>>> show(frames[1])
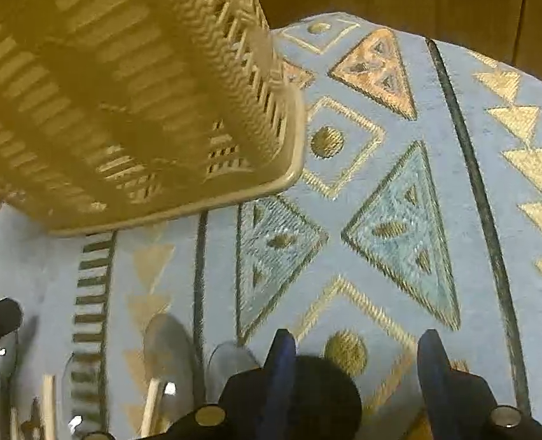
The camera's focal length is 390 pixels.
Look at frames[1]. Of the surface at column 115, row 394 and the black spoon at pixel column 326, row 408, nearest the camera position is the black spoon at pixel column 326, row 408.
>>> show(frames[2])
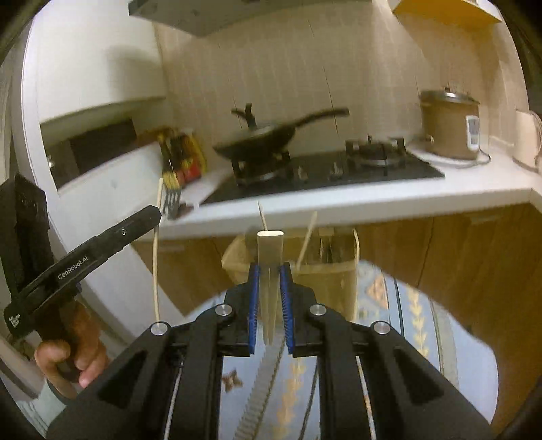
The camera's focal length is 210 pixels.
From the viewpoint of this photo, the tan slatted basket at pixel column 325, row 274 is 23.0cm away.
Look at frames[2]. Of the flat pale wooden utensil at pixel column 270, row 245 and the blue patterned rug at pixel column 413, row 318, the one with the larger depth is the blue patterned rug.
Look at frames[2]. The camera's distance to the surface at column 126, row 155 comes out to 67.4cm.
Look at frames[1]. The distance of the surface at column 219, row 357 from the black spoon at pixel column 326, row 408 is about 5.2cm.
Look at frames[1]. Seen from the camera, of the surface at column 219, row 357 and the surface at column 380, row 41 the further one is the surface at column 380, row 41.
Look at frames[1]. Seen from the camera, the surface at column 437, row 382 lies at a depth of 8.5cm.
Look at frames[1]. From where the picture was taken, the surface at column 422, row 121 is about 17.7cm away.
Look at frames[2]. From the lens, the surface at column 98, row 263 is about 9.5cm away.
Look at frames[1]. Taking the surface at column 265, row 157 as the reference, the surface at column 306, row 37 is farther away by 6.4cm.
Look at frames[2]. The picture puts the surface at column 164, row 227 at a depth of 56.9cm.
